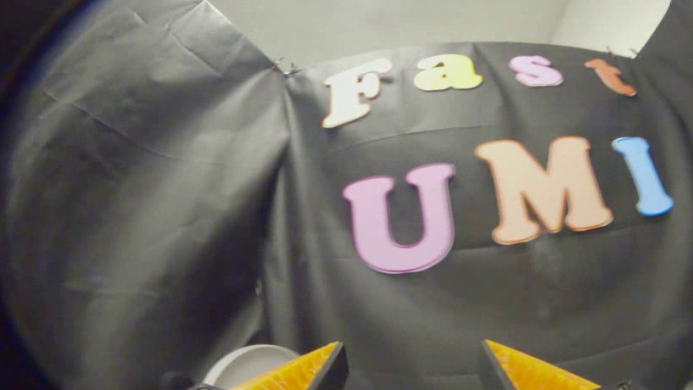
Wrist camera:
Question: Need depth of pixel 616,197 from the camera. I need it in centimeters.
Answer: 46.9 cm or so.

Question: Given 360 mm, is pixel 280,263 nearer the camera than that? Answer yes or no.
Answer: No.

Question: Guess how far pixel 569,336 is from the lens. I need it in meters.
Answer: Estimated at 0.367 m.

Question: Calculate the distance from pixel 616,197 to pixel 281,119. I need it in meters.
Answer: About 1.241 m apart.

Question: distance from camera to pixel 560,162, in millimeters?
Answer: 587 mm or so.

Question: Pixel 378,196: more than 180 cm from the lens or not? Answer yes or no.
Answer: No.

